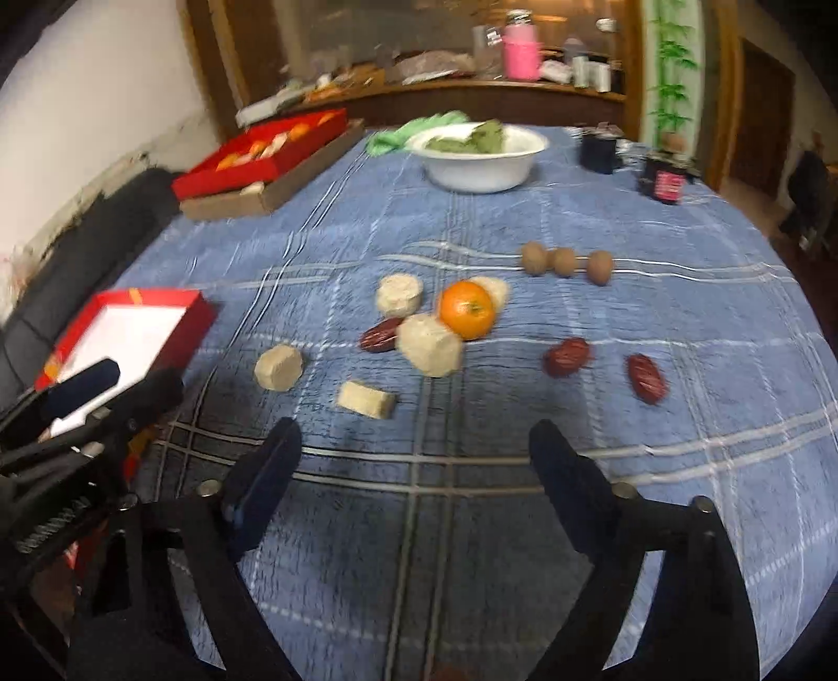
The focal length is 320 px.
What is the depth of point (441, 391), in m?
0.17
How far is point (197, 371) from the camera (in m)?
0.20
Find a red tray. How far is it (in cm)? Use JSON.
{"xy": [202, 180], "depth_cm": 36.4}
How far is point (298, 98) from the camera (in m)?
0.76
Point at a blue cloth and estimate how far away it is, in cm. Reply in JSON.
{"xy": [411, 547], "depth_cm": 11.7}
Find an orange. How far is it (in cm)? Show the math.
Location: (466, 310)
Endpoints: (443, 291), (491, 327)
Apparent size = sqrt((491 - 443)^2 + (327 - 291)^2) = 60 px
Physical size: about 3.3 cm
Depth = focal length * physical size / apparent size = 320 * 3.3 / 60 = 17.6 cm
